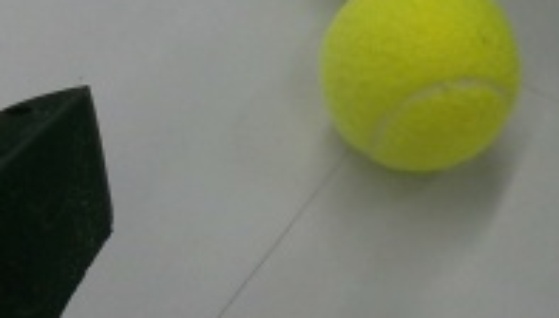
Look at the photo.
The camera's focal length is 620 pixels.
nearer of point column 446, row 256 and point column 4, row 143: point column 4, row 143
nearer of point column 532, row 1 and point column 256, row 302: point column 256, row 302
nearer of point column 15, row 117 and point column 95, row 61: point column 15, row 117
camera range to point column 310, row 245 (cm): 20.1
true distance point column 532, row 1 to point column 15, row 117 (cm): 25.4
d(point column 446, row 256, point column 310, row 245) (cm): 4.5
